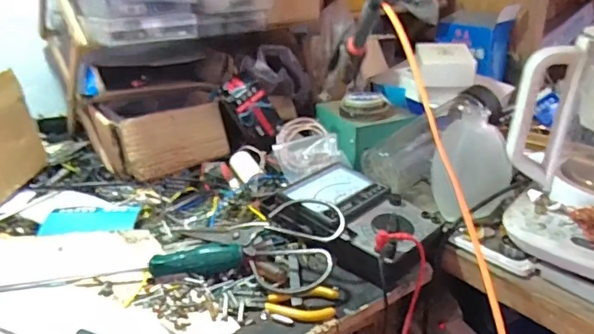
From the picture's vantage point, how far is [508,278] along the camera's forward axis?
0.49 m

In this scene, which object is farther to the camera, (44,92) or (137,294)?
(44,92)

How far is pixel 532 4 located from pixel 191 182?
72.9cm

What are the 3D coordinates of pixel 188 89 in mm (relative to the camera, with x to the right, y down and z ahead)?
(-168, -121, 764)

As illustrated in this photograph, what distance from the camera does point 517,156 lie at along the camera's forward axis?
0.54m

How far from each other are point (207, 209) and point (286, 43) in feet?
1.20

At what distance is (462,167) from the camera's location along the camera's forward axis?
55.9 cm

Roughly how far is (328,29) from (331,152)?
267mm

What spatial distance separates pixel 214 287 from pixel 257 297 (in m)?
0.05

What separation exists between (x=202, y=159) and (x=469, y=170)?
0.37 meters

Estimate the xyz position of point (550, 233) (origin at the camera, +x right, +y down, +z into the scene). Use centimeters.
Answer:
(25.2, 6.6, 48.0)

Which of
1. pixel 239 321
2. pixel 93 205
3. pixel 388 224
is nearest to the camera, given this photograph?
pixel 239 321

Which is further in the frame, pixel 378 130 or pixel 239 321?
pixel 378 130

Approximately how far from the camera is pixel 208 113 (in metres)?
0.70

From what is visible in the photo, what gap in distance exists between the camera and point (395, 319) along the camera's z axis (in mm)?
535

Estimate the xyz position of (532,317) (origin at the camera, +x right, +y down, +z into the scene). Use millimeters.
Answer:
(231, 147, 476)

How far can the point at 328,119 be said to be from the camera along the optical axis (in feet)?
2.46

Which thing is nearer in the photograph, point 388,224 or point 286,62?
point 388,224

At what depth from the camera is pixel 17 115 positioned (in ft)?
2.09

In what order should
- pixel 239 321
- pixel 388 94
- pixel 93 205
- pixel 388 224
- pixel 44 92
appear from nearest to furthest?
pixel 239 321
pixel 388 224
pixel 93 205
pixel 388 94
pixel 44 92

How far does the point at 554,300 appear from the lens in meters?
0.46

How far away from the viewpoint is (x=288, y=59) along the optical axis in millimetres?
819

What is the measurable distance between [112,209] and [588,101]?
2.044 feet
